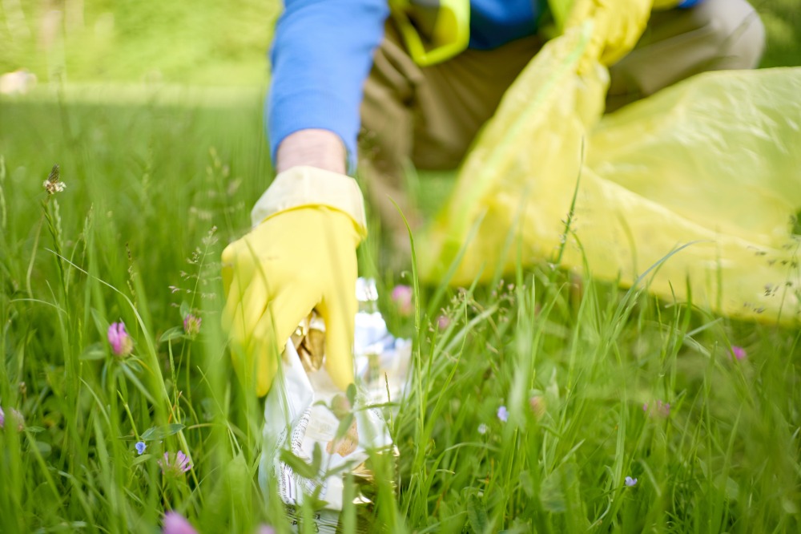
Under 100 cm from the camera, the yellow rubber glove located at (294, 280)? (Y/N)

Y

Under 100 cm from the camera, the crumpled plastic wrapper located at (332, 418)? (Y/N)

Y

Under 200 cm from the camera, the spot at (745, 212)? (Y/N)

Y

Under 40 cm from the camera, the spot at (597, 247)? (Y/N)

N

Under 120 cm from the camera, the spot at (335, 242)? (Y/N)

Y

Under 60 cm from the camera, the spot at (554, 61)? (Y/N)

N

